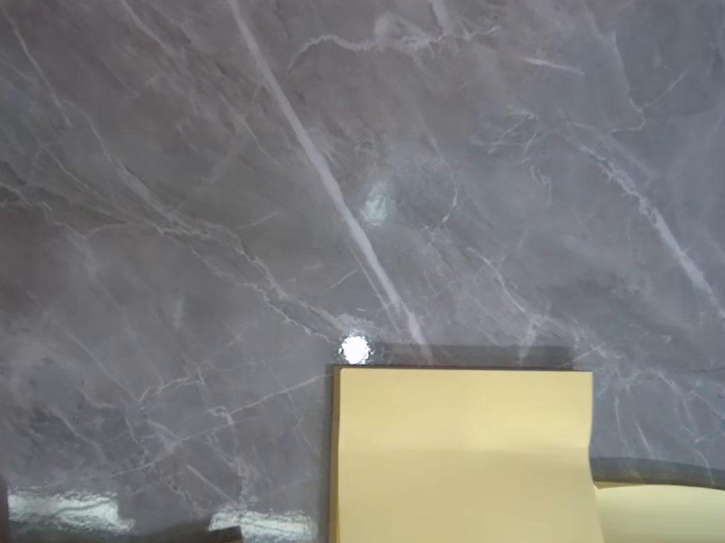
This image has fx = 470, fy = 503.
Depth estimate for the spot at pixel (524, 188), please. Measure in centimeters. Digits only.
20.0
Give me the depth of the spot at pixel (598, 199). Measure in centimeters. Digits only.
21.1
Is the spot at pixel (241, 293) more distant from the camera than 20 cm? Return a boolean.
false
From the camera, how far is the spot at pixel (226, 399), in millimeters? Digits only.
157
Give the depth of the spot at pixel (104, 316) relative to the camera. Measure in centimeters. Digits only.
14.7
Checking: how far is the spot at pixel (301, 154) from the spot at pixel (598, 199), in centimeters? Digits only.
12.5
